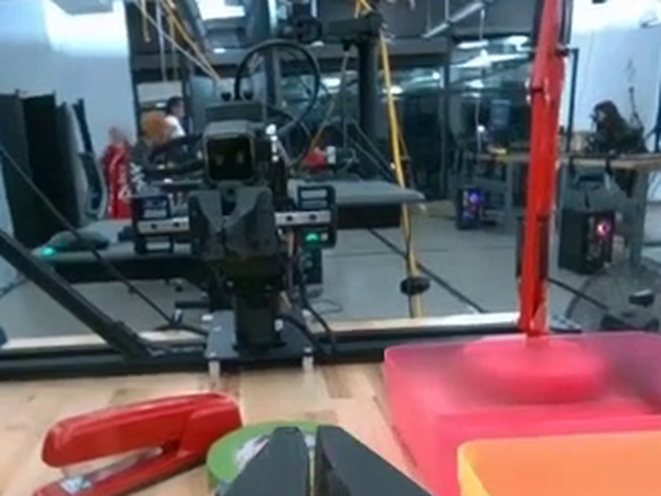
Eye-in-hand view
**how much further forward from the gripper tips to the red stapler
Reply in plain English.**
About 14.4 in, forward only.

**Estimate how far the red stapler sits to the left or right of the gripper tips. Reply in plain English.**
3.0 in left to line up with the red stapler.

